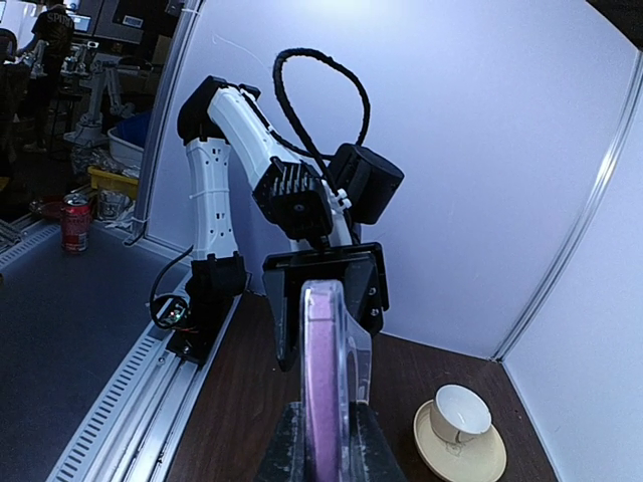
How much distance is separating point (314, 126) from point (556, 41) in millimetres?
588

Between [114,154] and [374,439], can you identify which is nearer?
[374,439]

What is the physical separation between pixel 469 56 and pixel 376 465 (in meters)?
0.729

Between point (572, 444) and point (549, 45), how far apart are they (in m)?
0.864

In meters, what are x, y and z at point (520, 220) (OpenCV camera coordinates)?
(0.462, -0.043, 0.719)

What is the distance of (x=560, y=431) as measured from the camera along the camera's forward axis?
0.542 meters

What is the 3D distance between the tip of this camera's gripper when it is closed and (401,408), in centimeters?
55.2

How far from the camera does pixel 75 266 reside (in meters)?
0.553

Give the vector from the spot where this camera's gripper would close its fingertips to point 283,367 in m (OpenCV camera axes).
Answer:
(-0.030, 0.032, 0.126)

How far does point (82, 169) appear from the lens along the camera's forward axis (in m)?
0.799

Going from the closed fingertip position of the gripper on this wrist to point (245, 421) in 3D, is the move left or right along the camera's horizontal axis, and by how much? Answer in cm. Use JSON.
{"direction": "left", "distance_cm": 11.8}

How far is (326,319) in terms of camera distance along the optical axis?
0.078m

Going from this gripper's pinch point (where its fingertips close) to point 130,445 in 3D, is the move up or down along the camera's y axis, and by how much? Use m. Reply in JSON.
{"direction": "down", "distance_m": 0.204}

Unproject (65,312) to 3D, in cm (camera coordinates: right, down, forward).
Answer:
(-43.9, 12.5, 44.9)

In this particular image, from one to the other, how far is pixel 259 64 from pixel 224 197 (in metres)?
0.289

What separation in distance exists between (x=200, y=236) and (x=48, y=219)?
488 mm

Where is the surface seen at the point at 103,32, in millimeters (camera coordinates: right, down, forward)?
(-3013, -2791, 3344)

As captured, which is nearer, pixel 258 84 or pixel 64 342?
pixel 64 342

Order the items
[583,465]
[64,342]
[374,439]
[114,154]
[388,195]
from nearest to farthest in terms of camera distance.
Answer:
[374,439] → [388,195] → [64,342] → [583,465] → [114,154]

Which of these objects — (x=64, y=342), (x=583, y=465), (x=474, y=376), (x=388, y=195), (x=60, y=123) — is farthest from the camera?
(x=60, y=123)

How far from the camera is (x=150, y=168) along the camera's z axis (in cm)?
67.3

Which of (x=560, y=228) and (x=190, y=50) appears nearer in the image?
(x=190, y=50)

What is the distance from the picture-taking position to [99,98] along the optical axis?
1020mm

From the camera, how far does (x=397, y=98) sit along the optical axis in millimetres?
626

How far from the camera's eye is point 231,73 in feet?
1.991

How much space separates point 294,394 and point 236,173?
1.428ft

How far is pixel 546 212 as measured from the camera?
2.332ft
